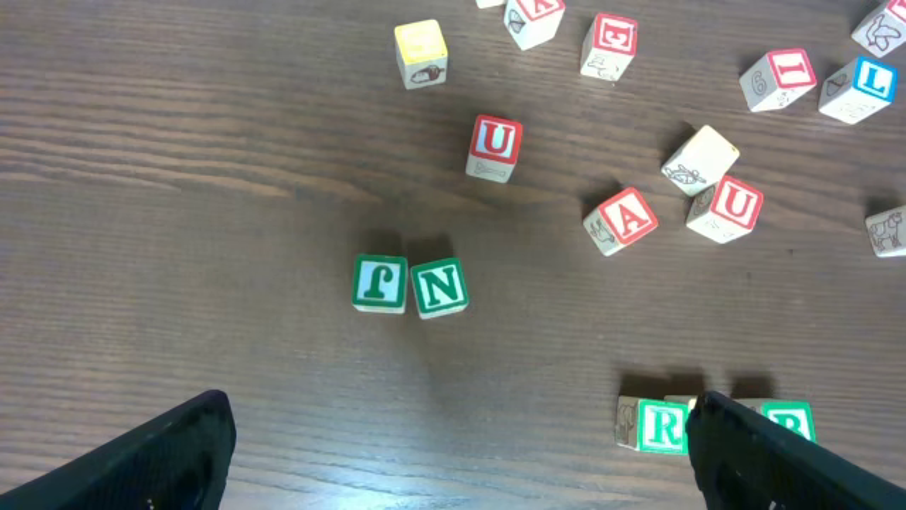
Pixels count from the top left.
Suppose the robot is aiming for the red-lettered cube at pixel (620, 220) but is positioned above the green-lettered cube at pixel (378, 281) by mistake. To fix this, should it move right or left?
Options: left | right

right

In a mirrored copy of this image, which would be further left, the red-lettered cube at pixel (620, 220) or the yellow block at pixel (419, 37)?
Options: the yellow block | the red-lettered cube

the red-lettered cube

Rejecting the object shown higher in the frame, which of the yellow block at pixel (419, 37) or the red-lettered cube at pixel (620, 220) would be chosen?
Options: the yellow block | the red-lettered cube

the red-lettered cube

